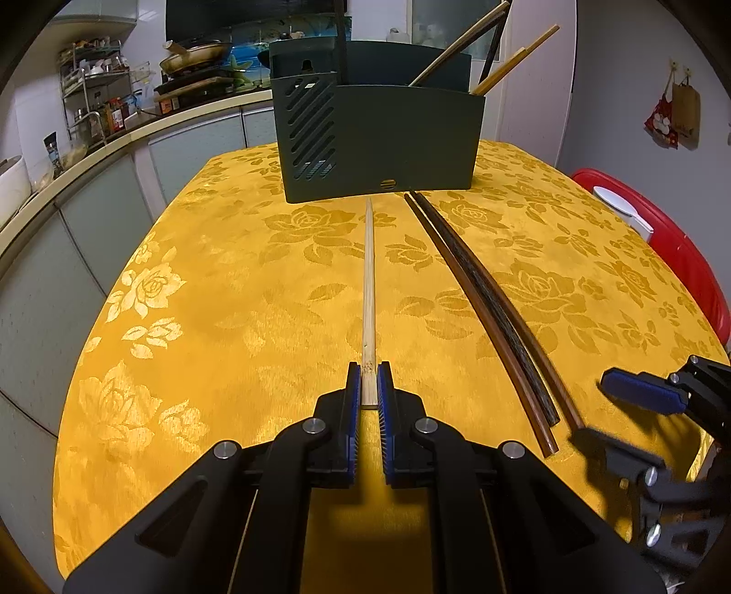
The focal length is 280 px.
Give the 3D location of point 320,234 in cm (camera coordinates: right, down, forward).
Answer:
(-3.5, -5.6, 21.9)

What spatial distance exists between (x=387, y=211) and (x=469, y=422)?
0.631ft

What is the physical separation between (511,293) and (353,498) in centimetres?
15.5

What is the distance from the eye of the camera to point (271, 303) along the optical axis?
6.52 inches

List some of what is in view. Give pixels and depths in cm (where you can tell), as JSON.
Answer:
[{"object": "curved kitchen counter", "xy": [92, 151]}, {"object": "dark green utensil holder", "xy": [379, 142], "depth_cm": 23.4}, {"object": "table", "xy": [183, 283], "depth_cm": 18.0}, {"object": "light bamboo chopstick", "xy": [369, 283], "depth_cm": 17.8}, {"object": "white container", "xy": [618, 203]}]

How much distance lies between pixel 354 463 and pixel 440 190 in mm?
286

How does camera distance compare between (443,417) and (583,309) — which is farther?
(583,309)

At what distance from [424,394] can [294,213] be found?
0.648 feet

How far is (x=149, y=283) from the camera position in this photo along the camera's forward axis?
0.597ft

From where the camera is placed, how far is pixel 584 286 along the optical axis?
7.03 inches

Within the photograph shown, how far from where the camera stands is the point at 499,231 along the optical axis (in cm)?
22.7

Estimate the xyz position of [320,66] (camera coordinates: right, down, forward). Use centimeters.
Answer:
(-3.7, -20.0, 17.3)

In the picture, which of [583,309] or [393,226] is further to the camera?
[393,226]

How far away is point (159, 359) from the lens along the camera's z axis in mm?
133

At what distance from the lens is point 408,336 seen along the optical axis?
0.149 m

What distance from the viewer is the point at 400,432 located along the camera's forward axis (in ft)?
0.256

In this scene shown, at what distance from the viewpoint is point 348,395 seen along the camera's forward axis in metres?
0.097

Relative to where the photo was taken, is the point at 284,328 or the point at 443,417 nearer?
the point at 443,417
